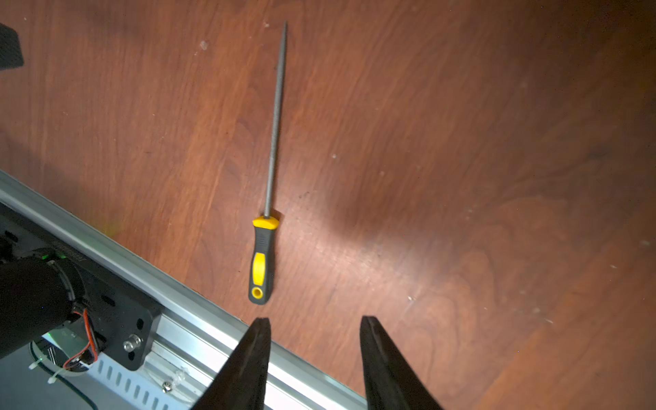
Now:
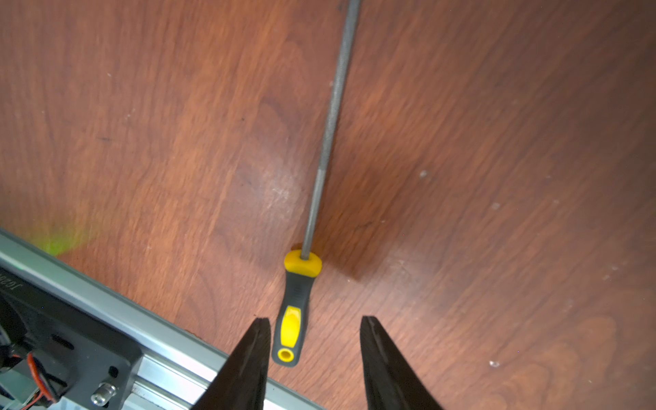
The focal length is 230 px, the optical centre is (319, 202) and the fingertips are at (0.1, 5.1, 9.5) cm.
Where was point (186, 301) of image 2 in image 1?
[193, 264]
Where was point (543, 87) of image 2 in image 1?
[390, 99]
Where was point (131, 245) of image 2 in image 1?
[158, 223]
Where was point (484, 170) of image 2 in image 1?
[370, 150]
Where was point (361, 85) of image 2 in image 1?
[291, 107]
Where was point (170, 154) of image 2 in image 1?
[185, 158]
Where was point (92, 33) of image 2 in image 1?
[146, 93]
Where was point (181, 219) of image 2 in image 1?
[190, 201]
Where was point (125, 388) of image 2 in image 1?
[147, 340]
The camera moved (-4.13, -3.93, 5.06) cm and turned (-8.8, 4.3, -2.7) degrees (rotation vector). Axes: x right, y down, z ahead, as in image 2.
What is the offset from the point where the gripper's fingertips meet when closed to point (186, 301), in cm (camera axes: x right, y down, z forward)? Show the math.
In image 1: (193, 264)
Lens distortion: small
Corrected for the turn = (193, 264) rotated by (8.8, -4.3, 2.7) degrees = (171, 223)
Shift in y = 223 - 301 = -78 px
Pixels from centre = 223 - 202 = 21 px
Depth = (focal length * move down - pixels from centre * move ahead) / shift = (230 * (-3.93) - 21 * 5.06) / (-78) = (-903.9 - 106.26) / (-78) = -1010.16 / (-78) = 13.0 cm
Right of the camera ≈ -7.6 cm
Down from the camera ≈ 5.2 cm
From the fingertips = (right, down, depth) - fingertips = (-7.6, 5.2, 13.0) - (0.1, 5.1, 9.5) = (-7.7, 0.1, 3.5) cm
Between the fingers? no
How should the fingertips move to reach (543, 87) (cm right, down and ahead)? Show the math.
In image 1: (390, 99)
Lens distortion: small
Corrected for the turn = (390, 99) rotated by (8.8, -4.3, 2.7) degrees = (382, 59)
Shift in x = 382 - 543 = -161 px
Pixels from centre = 382 - 319 = 63 px
Depth = (focal length * move right - pixels from centre * move ahead) / shift = (230 * (-4.13) - 63 * 5.06) / (-161) = (-949.9 - 318.78) / (-161) = -1268.68 / (-161) = 7.9 cm
Right of the camera ≈ 7.7 cm
Down from the camera ≈ -3.7 cm
From the fingertips = (right, down, depth) - fingertips = (7.7, -3.7, 7.9) - (0.1, 5.1, 9.5) = (7.6, -8.8, -1.6) cm
Between the fingers? no
